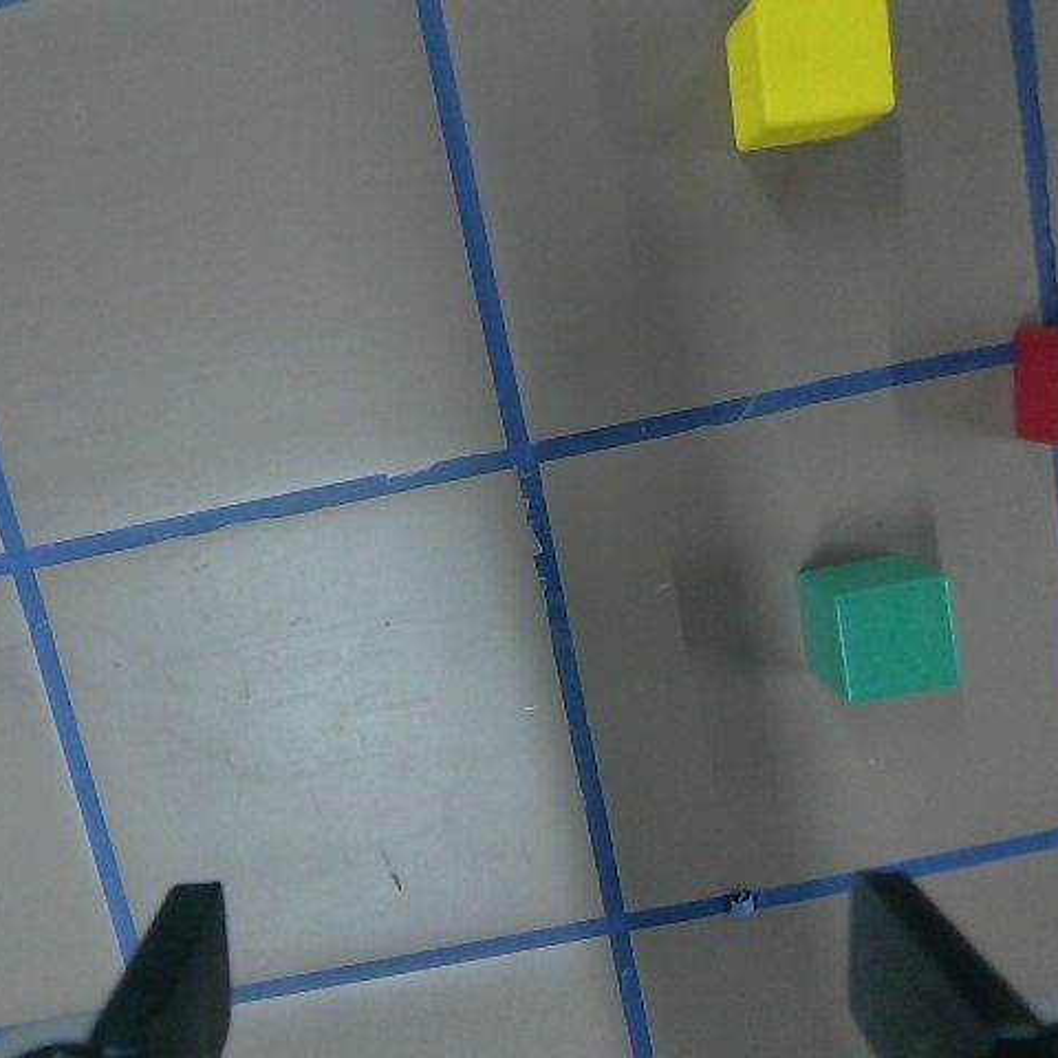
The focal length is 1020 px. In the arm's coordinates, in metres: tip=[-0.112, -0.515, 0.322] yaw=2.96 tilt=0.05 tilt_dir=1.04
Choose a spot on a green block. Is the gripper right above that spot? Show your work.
Green block: at (878, 616)
Going straight down, the gripper lands at: (490, 549)
Gap right in the image ~ 0.162 m
Gap up in the image ~ -0.020 m
Image right, in the arm's axes = (cos(yaw), sin(yaw)) = (cos(2.96), sin(2.96)) = (-0.984, 0.181)
Image up, in the arm's axes = (-sin(yaw), cos(yaw)) = (-0.181, -0.984)
Move = gap right * image right + gap up * image up = 0.162 * (-0.984, 0.181) + (-0.020) * (-0.181, -0.984) = (-0.156, 0.049) m
Target = tip + move = (-0.112, -0.515) + (-0.156, 0.049) = (-0.268, -0.466) m
Length of the move = sqrt((-0.156)**2 + 0.049**2) = 0.164 m
Lined up (within 0.02 m)? 0.164 >= 0.02, so no
